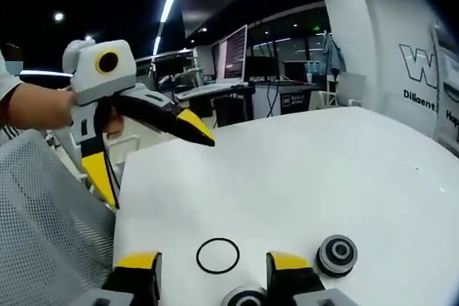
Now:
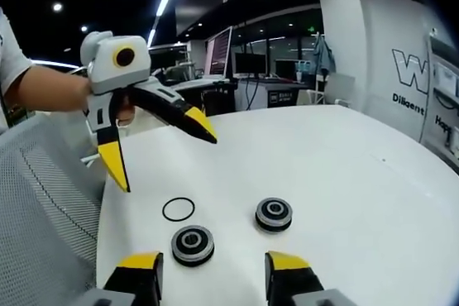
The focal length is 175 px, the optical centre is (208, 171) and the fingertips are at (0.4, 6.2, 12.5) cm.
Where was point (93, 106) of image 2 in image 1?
[78, 117]
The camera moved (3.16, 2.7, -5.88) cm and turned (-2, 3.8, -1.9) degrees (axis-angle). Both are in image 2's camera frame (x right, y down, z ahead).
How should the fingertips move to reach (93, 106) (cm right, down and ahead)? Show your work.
Match in image 1: (78, 117)
Lens distortion: too large to triangulate
Depth by eye ≈ 15.7 cm
Right of the camera ≈ -13.0 cm
Down from the camera ≈ -7.4 cm
Offset = (right, down, depth) - fingertips = (-13.0, -7.4, 15.7) - (0.4, 6.2, 12.5) = (-13.4, -13.6, 3.2) cm
Between the fingers? no
